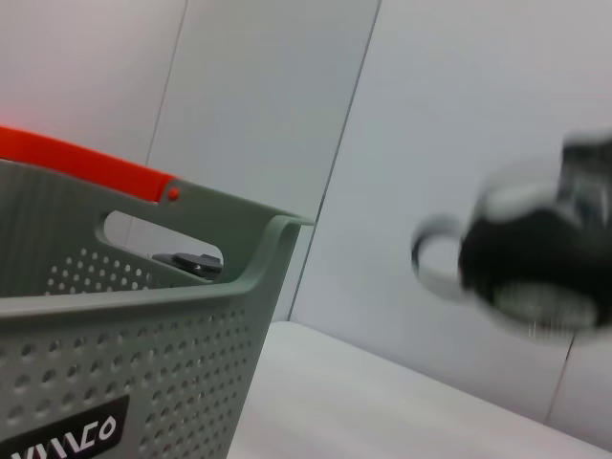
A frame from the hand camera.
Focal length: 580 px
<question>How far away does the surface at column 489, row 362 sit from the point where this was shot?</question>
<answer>Maybe 0.803 meters.</answer>
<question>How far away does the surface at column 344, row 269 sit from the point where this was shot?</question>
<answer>Maybe 0.884 meters.</answer>
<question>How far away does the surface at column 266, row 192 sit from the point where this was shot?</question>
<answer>Maybe 0.756 meters.</answer>
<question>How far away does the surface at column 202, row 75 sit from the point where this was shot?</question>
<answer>Maybe 0.594 meters.</answer>
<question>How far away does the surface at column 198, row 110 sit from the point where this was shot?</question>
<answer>Maybe 0.604 meters.</answer>
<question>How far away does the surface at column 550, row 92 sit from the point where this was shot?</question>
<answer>Maybe 0.783 meters.</answer>
